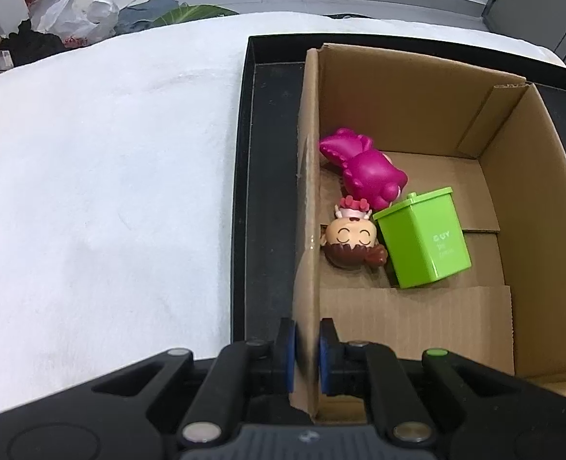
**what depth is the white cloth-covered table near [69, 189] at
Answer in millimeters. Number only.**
273

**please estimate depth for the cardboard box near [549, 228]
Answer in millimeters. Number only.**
176

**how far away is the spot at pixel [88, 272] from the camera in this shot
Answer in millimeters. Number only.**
243

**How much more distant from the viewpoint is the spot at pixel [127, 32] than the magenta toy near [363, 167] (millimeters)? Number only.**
836

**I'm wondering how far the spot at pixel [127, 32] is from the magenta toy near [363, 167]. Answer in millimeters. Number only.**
1229

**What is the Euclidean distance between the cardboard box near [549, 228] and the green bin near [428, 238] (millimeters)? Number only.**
81

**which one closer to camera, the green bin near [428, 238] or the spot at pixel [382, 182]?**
green bin near [428, 238]

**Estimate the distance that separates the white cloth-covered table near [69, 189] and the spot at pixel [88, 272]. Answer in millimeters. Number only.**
82

